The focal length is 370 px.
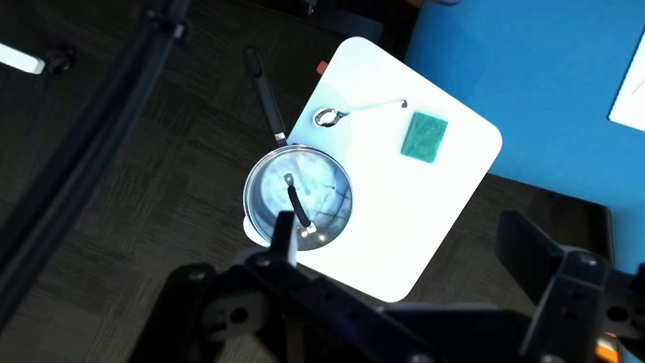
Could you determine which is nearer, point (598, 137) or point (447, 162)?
point (447, 162)

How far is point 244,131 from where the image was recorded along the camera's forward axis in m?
1.24

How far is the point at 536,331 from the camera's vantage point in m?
0.08

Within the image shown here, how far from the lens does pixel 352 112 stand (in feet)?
2.19

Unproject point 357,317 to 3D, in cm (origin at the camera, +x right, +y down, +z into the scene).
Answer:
(0.7, 3.1, 8.4)

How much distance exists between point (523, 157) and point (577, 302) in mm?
913

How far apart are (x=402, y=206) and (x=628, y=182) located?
0.65m

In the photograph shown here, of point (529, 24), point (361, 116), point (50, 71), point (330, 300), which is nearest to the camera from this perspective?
point (330, 300)

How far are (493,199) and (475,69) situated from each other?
2.466 feet

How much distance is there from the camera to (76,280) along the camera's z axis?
4.210ft

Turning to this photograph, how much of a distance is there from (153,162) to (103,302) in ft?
1.78

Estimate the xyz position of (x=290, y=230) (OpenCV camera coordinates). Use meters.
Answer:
(-0.013, 0.017, 0.136)

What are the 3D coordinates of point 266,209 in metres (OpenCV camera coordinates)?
(-0.107, 0.048, 0.672)

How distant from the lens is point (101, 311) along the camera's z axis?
4.306ft

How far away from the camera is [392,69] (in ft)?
2.15

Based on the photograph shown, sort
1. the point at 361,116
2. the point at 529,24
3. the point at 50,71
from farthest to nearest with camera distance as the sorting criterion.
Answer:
the point at 50,71, the point at 529,24, the point at 361,116

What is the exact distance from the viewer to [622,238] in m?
0.98

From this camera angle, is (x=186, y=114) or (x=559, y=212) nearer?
(x=186, y=114)

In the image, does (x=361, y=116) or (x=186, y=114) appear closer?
(x=361, y=116)

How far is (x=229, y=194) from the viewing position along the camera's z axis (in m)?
1.28

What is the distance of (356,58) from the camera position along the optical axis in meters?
0.65

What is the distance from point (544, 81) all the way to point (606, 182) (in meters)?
0.31

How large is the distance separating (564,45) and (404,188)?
529mm
